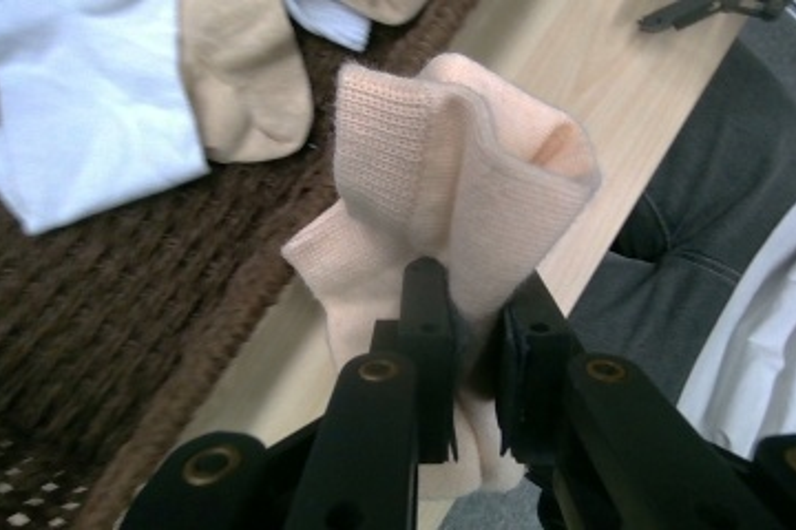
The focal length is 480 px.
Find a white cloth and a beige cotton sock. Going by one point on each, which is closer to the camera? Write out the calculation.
White cloth: at (790, 376), depth ≈ 35.9 cm
Beige cotton sock: at (246, 80), depth ≈ 23.0 cm
Comparison: 23.0 < 35.9
Closer to the camera: beige cotton sock
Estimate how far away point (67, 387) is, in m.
0.223
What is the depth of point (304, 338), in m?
0.255
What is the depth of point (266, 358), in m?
0.250
